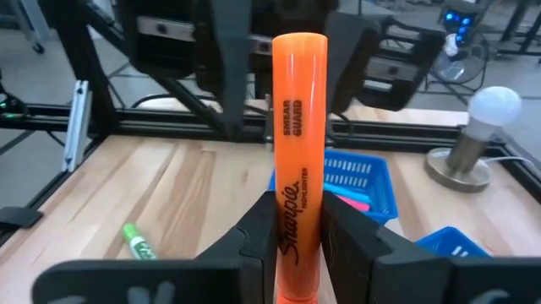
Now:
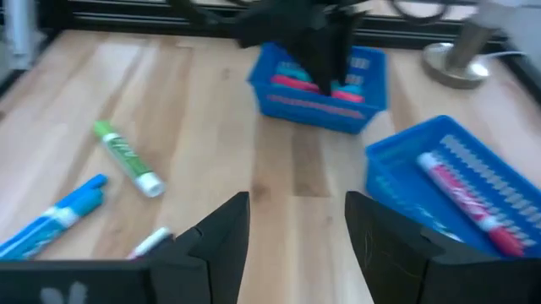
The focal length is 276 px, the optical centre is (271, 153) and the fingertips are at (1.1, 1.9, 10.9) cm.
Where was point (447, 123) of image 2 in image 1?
[454, 235]
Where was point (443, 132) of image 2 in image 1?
[451, 242]
